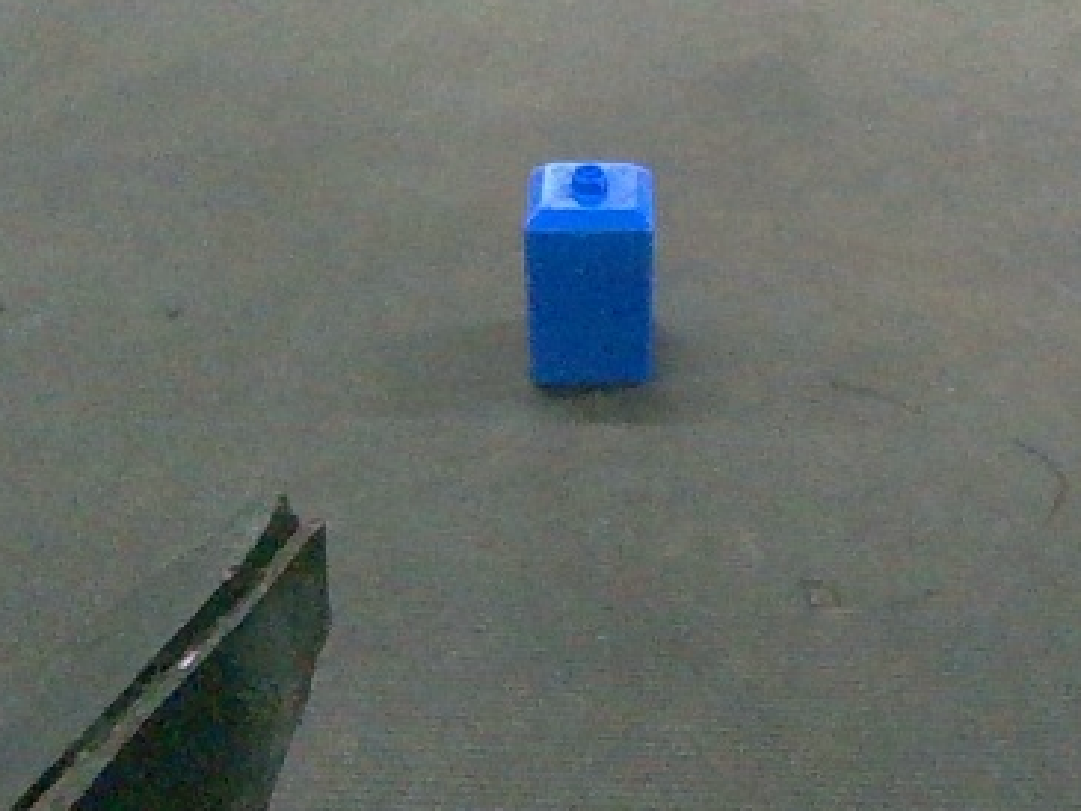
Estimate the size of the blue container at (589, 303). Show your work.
Actual size ≈ 8.2 cm
Edge pixels: (589, 164), (589, 386)
Apparent size = 386 - 164 = 222 px
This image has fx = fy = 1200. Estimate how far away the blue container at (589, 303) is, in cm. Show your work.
Distance = focal length · actual size / apparent size = 1200 · 8.2 / 222 = 44.3 cm
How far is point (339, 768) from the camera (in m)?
0.31
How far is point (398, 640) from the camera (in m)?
0.34
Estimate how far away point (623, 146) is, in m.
0.62
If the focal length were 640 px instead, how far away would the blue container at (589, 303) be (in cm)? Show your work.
Distance = focal length · actual size / apparent size = 640 · 8.2 / 222 = 23.6 cm
